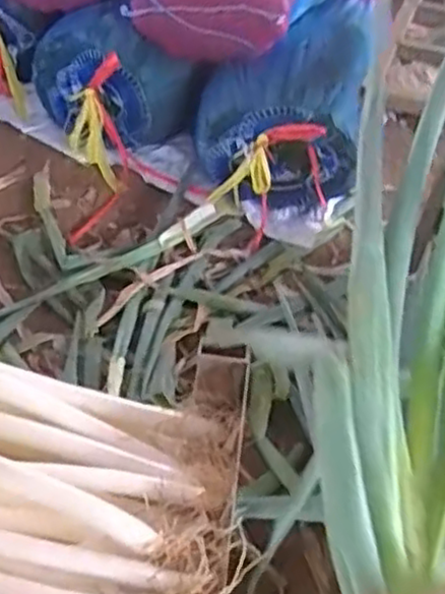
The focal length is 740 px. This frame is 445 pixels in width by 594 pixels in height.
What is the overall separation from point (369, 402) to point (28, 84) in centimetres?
130.8

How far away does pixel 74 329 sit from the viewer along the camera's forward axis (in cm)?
105.6

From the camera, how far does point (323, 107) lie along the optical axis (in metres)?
1.224

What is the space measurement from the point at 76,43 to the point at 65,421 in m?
0.890

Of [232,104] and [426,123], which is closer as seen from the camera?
[426,123]

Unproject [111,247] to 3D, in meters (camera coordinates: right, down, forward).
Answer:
(-0.187, -0.083, 1.235)

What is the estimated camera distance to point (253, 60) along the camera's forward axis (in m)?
1.277

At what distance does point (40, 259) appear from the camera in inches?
46.72

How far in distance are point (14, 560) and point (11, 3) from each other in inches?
47.16

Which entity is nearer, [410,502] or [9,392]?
[410,502]

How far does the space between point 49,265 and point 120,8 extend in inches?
18.27

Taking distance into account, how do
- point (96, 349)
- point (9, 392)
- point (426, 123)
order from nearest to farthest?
point (426, 123)
point (9, 392)
point (96, 349)

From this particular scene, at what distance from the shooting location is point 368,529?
35.4cm

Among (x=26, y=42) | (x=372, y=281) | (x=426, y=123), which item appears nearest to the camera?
(x=372, y=281)

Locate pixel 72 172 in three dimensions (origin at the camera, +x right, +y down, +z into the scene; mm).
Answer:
(-280, -232, 1372)

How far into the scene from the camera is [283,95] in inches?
47.08

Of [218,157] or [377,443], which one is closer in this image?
[377,443]

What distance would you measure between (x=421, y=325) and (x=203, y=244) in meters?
0.840

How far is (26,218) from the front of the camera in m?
1.260

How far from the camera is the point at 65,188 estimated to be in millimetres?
1339

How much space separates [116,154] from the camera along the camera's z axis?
1.419 m

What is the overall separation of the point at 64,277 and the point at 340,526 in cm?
84.5

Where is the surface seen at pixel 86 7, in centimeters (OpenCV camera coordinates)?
(-25.0, -53.1, 135.6)
